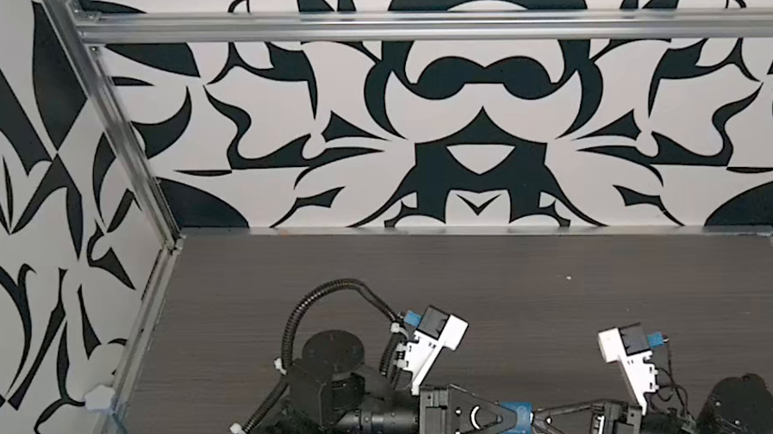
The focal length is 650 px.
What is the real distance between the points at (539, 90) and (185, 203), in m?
0.686
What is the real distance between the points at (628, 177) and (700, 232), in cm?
21.3
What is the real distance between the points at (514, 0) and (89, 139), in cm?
70.1
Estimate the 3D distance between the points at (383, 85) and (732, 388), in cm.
73.2
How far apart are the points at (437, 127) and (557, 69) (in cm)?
22.0
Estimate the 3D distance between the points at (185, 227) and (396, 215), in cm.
41.7
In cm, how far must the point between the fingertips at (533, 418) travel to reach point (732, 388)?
19.5
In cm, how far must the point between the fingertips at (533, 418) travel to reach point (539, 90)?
60.9
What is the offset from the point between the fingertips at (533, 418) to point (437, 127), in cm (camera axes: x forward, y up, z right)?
44.0, 41.9, -10.8
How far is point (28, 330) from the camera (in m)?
0.876
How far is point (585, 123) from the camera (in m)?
1.120
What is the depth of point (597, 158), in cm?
117.4
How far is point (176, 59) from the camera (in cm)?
101.3
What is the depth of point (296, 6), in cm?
94.9
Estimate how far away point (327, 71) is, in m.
1.034
